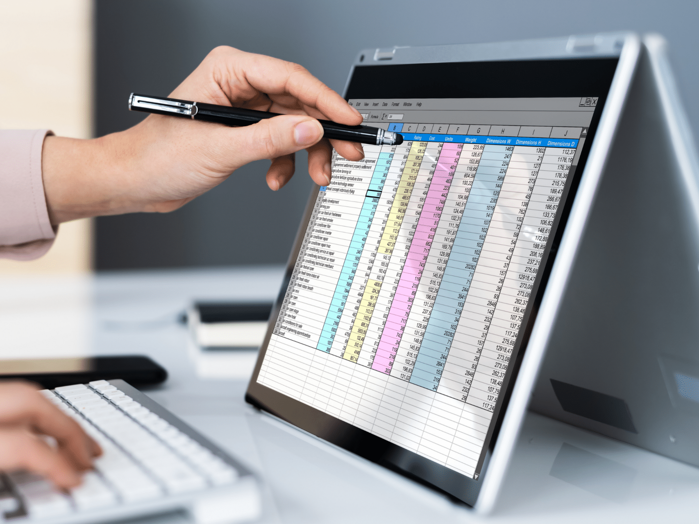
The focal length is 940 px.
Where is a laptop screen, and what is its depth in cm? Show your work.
Pixel: (428, 267)
Edge pixels: (346, 446), (525, 63)
Span in the image = sqrt((525 - 346)**2 + (446 - 63)**2) = 423 px
Physical span ~ 18.2 cm
Distance from the camera = focal length * physical span / span in the image = 940 * 18.2 / 423 = 40.4 cm
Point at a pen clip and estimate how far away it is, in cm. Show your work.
Pixel: (160, 105)
Edge pixels: (127, 101), (196, 110)
Span in the image = sqrt((196 - 127)**2 + (110 - 101)**2) = 70 px
Physical span ~ 3.5 cm
Distance from the camera = focal length * physical span / span in the image = 940 * 3.5 / 70 = 47.0 cm
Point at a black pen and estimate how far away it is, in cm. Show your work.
Pixel: (253, 116)
Edge pixels: (127, 100), (402, 139)
Span in the image = sqrt((402 - 127)**2 + (139 - 100)**2) = 278 px
Physical span ~ 13.6 cm
Distance from the camera = focal length * physical span / span in the image = 940 * 13.6 / 278 = 46.0 cm
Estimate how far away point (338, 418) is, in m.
0.417
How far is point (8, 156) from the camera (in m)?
0.515
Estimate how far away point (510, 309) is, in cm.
36.6
